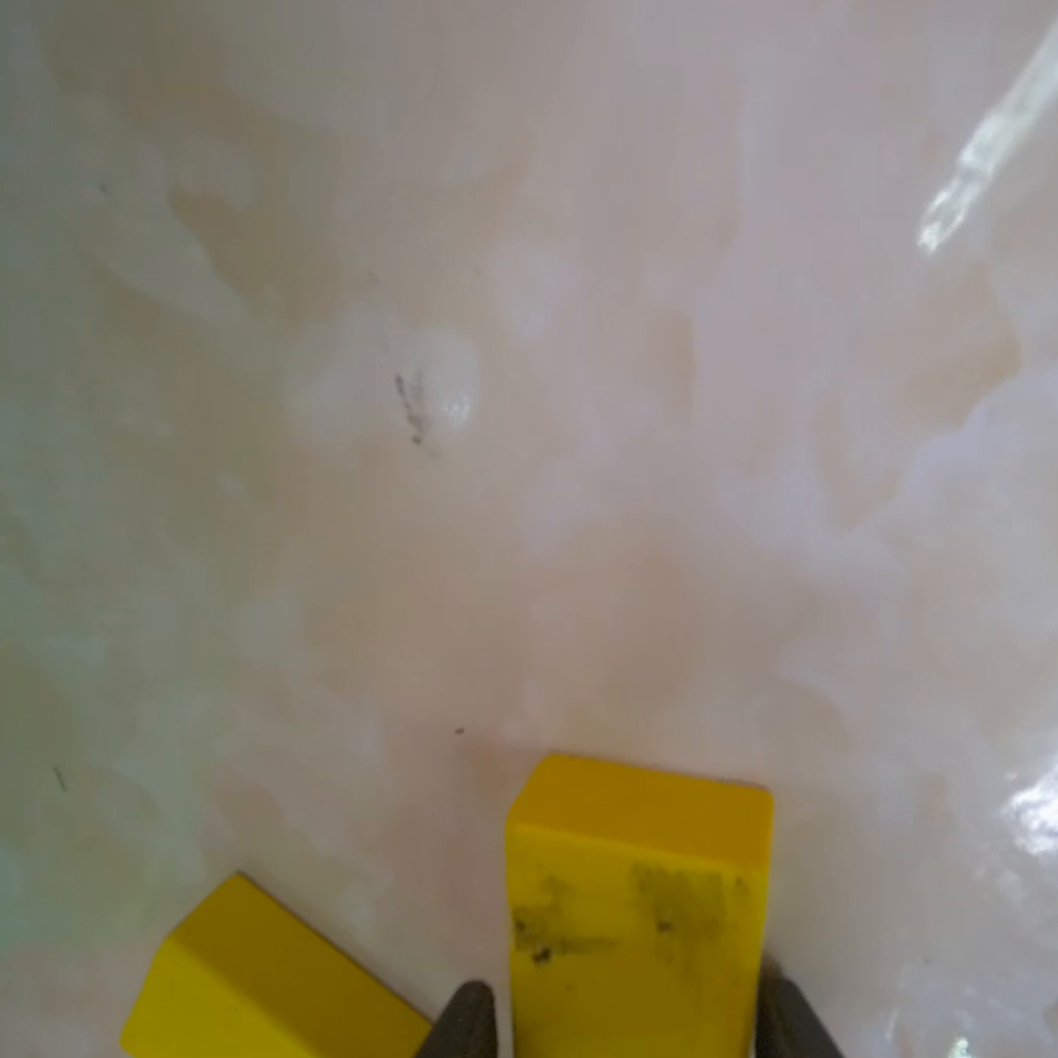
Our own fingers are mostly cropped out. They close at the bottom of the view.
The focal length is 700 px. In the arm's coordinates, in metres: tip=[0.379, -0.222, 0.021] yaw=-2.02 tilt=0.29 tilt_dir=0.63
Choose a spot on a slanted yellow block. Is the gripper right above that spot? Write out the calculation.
Slanted yellow block: pixel (634, 870)
Where the gripper would land: (633, 1013)
Error right in the picture ≈ 0.002 m
Error up in the picture ≈ 0.028 m
Picture right, in the arm's axes = (cos(yaw), sin(yaw)) = (cos(-2.02), sin(-2.02)) = (-0.434, -0.901)
Picture up, in the arm's axes = (-sin(yaw), cos(yaw)) = (0.901, -0.434)
Move = error right · picture right + error up · picture up = 0.002 · (-0.434, -0.901) + 0.028 · (0.901, -0.434) = (0.024, -0.014) m
Target = tip + move = (0.379, -0.222) + (0.024, -0.014) = (0.403, -0.236) m
Distance to move = √(0.024² + (-0.014)²) = 0.028 m
Lined up (within 0.02 m)? 0.028 ≥ 0.02, so no
